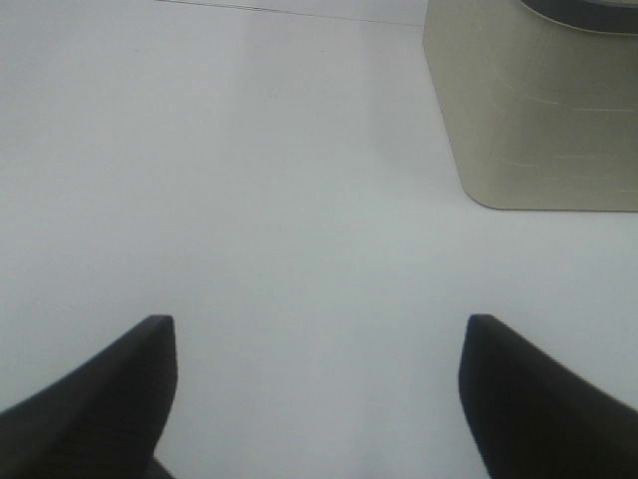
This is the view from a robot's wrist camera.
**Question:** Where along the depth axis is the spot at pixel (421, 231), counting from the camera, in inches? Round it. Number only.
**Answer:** 17

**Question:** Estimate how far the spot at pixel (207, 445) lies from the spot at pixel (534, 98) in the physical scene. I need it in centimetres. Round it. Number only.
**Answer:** 33

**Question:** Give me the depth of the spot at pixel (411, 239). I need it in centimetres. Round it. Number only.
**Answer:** 44

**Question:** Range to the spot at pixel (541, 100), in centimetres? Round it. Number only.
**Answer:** 36

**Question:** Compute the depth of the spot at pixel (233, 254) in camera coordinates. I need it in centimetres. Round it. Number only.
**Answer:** 42

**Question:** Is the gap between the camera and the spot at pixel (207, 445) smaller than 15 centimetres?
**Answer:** No

